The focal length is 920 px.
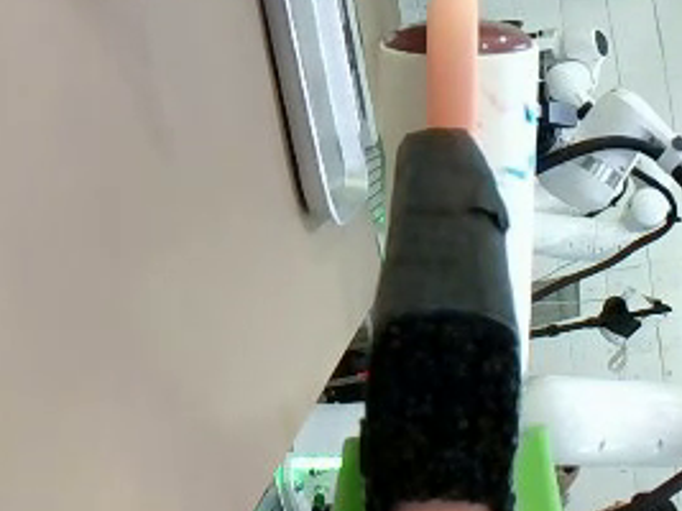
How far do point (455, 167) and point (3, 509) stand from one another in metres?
0.267

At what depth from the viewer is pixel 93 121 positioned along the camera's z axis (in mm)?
472

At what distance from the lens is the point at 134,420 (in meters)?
0.461

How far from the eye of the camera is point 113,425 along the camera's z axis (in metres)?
0.438

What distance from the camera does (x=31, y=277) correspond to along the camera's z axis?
1.272ft

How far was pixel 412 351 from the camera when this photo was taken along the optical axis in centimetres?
10.4

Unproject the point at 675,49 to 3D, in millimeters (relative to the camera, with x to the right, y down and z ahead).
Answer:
(1582, -990, 4121)

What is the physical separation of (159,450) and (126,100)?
0.646 ft

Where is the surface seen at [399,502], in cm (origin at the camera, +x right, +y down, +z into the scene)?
(0.7, 3.0, 10.8)

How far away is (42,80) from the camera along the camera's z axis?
418mm

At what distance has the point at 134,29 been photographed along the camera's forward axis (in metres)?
0.539

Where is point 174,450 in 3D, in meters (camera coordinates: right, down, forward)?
(-0.095, 0.110, 0.509)

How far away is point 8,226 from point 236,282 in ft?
0.991

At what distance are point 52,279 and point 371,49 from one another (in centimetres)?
212.4

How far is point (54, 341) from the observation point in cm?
39.6

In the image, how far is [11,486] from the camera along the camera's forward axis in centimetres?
34.0
